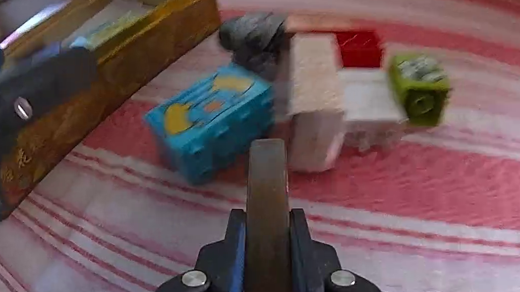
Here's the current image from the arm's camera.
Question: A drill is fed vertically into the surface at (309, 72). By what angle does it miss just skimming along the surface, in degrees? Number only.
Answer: 89

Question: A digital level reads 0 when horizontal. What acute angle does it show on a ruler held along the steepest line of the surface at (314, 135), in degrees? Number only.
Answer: 82

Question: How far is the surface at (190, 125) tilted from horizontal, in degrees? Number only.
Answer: 1

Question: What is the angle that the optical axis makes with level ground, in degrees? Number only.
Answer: 47

